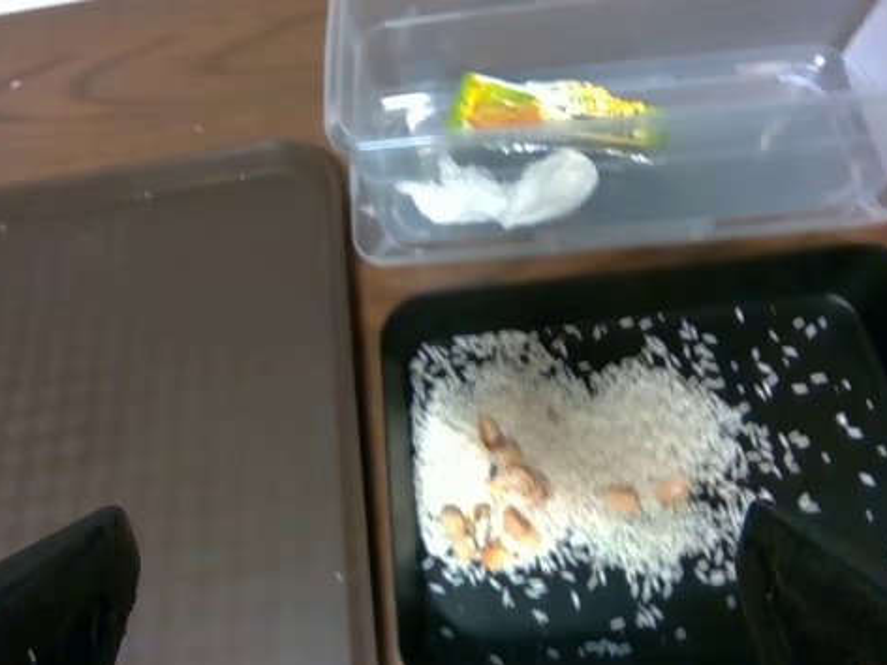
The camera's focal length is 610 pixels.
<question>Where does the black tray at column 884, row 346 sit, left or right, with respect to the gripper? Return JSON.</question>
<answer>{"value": "right"}</answer>
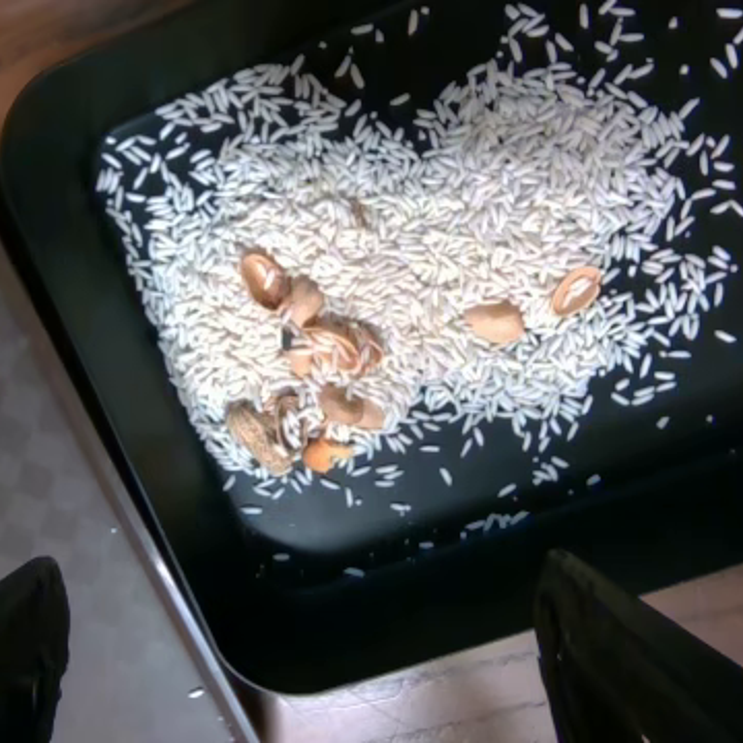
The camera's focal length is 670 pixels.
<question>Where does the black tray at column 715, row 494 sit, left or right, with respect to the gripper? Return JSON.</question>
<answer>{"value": "right"}</answer>
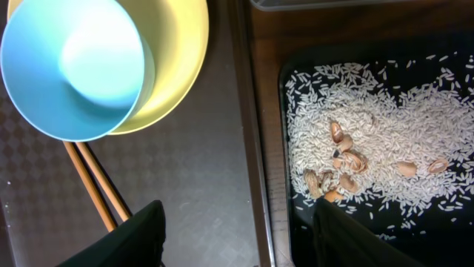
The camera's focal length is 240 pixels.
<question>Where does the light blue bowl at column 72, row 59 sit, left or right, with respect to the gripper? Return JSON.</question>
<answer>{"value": "left"}</answer>
